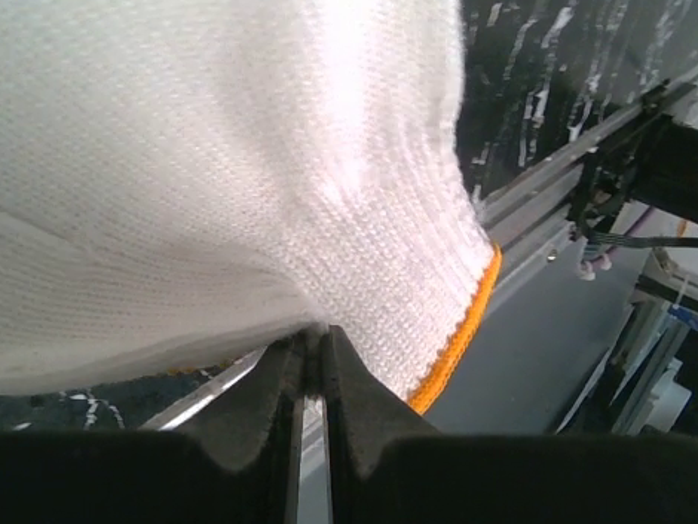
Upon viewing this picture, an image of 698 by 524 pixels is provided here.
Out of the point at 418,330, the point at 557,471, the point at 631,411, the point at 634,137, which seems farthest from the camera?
the point at 631,411

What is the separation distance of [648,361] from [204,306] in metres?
1.327

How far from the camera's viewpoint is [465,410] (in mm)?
430

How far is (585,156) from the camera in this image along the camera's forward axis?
0.378m

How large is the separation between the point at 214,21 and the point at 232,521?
0.099 m

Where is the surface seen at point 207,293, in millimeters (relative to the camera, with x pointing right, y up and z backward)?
(-32, -7, -132)

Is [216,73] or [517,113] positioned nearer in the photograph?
[216,73]

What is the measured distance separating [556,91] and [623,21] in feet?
0.221

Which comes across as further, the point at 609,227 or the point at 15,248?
the point at 609,227

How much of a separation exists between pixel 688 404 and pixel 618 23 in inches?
49.96

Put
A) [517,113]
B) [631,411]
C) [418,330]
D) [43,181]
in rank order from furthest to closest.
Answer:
[631,411], [517,113], [418,330], [43,181]

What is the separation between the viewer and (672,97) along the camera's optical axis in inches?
18.42

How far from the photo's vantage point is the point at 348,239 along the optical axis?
0.147 metres

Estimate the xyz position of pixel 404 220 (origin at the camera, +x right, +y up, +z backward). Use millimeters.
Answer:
(15, 11, -159)

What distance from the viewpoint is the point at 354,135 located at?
0.476 feet

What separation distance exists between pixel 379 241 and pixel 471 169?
11.9cm

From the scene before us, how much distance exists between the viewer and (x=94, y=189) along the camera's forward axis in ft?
0.370

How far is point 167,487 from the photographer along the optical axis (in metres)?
0.033

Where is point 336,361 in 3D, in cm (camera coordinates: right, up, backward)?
(-0.3, -1.9, -11.2)

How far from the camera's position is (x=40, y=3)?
9.6 centimetres

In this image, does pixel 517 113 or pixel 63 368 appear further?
pixel 517 113

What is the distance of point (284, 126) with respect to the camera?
0.132 m

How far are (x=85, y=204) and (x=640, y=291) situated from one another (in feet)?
2.584
